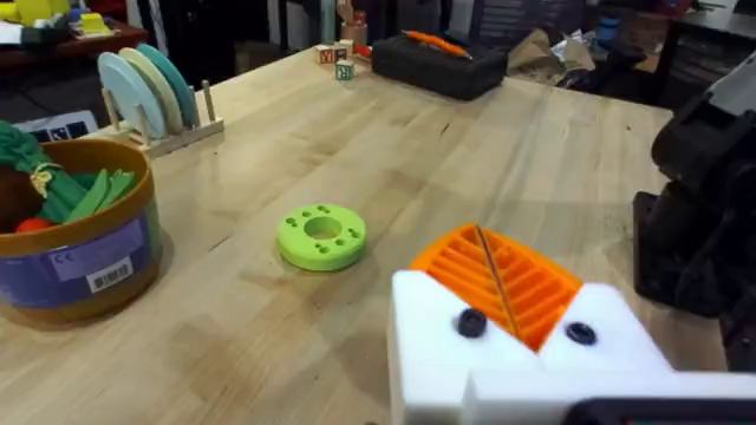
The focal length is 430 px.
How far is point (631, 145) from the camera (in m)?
0.675
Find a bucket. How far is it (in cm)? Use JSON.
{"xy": [71, 241], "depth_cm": 29.1}
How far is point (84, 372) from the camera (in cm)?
30.7
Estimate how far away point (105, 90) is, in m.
0.547
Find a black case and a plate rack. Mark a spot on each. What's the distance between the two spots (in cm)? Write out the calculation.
Black case: pixel (437, 59), depth ≈ 79.0 cm
Plate rack: pixel (177, 141), depth ≈ 57.9 cm
Difference in the image plane ≈ 42.4 cm
Depth difference = 79.0 - 57.9 = 21.1 cm
Total distance = sqrt(difference in the image plane^2 + depth difference^2) = sqrt(42.4^2 + 21.1^2) = 47.4 cm
